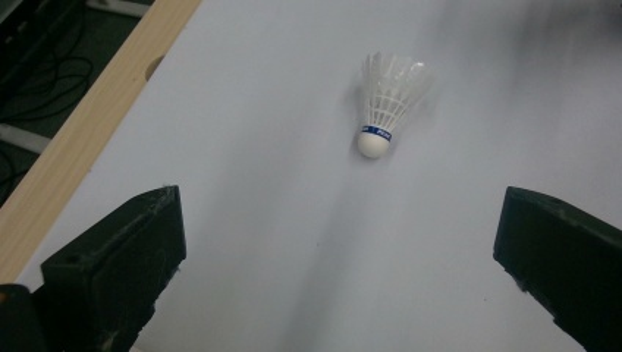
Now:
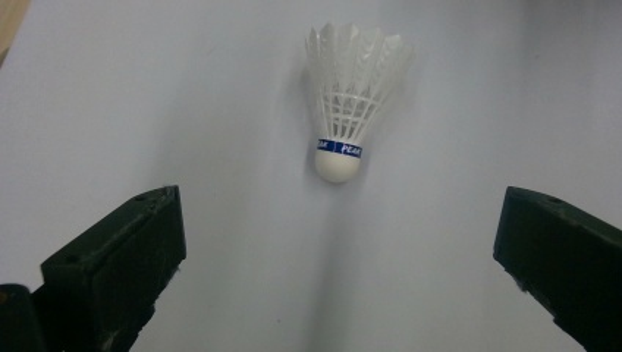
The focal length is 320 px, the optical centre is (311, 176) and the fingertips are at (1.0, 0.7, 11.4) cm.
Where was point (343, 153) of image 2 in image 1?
[378, 135]
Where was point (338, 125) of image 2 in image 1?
[377, 116]
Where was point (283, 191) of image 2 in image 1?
[332, 162]
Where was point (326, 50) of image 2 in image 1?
[375, 68]
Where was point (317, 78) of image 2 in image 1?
[367, 86]
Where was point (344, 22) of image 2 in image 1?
[388, 52]
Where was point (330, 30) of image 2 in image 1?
[379, 56]
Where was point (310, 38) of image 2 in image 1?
[366, 61]
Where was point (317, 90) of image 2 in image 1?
[366, 94]
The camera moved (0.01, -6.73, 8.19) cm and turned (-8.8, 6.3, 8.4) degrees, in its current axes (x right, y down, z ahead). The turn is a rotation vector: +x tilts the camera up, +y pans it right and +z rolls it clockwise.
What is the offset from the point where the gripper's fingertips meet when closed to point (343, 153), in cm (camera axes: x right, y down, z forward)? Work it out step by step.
Match in image 1: (378, 135)
Lens distortion: small
Corrected for the turn = (378, 135) rotated by (8.8, -6.3, -8.4) degrees = (333, 78)
Shift in y = 78 - 153 = -75 px
Pixels from centre = 78 - 176 = -98 px
Depth = (focal length × move down - pixels from centre × move ahead) / shift = (320 × (-6.73) - (-98) × 8.19) / (-75) = (-2153.6 - (-802.62)) / (-75) = -1350.98 / (-75) = 18.0 cm
Right of the camera = (x - centre x) × depth / focal length = (343 - 311) × 18.0 / 320 = 1.8 cm
Down from the camera = (y - centre y) × depth / focal length = (153 - 176) × 18.0 / 320 = -1.3 cm
Offset = (right, down, depth) - fingertips = (1.8, -1.3, 18.0) - (1.0, 0.7, 11.4) = (0.8, -2.0, 6.6) cm
Between the fingers? no
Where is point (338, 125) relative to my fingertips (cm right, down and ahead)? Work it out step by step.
Match in image 1: (377, 116)
Lens distortion: small
Corrected for the turn = (377, 116) rotated by (8.8, -6.3, -8.4) degrees = (330, 58)
Shift in y = 58 - 125 = -67 px
Pixels from centre = 58 - 176 = -118 px
Depth = (focal length × move down - pixels from centre × move ahead) / shift = (320 × (-6.73) - (-118) × 8.19) / (-67) = (-2153.6 - (-966.42)) / (-67) = -1187.18 / (-67) = 17.7 cm
Right of the camera = (x - centre x) × depth / focal length = (338 - 311) × 17.7 / 320 = 1.5 cm
Down from the camera = (y - centre y) × depth / focal length = (125 - 176) × 17.7 / 320 = -2.8 cm
Offset = (right, down, depth) - fingertips = (1.5, -2.8, 17.7) - (1.0, 0.7, 11.4) = (0.5, -3.5, 6.3) cm
Between the fingers? no
